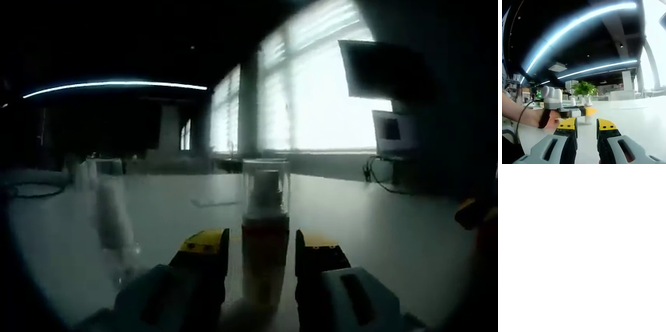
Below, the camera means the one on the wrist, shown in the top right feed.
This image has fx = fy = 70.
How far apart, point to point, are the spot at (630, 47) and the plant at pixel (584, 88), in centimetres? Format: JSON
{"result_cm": 300.0}
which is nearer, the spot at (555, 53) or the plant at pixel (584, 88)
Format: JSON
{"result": "plant at pixel (584, 88)"}
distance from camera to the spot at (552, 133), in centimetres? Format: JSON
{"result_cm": 17.5}
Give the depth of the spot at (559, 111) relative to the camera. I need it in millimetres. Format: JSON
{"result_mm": 209}
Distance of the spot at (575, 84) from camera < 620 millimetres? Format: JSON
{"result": false}
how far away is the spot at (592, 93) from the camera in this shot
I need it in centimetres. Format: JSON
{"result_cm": 98.9}
